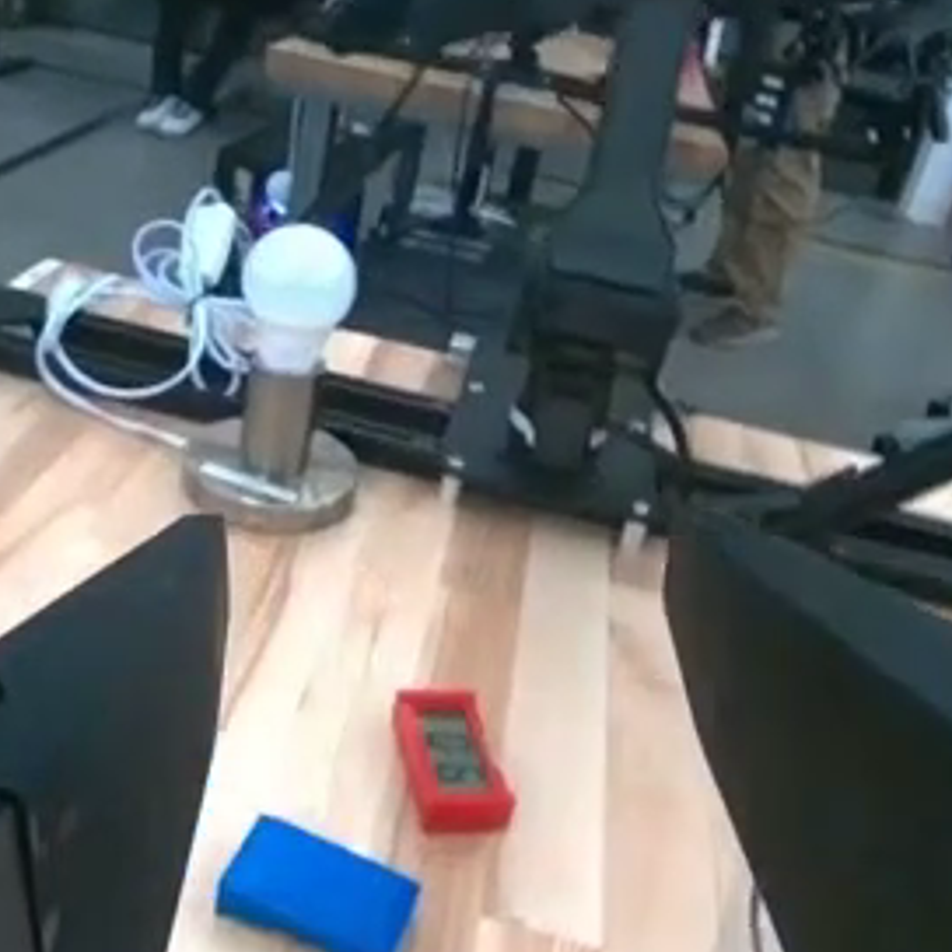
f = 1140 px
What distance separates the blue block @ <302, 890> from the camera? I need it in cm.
Around 38.1 cm.
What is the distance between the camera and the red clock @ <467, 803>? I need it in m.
I'd estimate 0.434 m.
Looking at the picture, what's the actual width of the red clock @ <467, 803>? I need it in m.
Looks like 0.035 m.
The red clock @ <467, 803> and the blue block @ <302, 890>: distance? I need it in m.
Around 0.081 m, point to point.
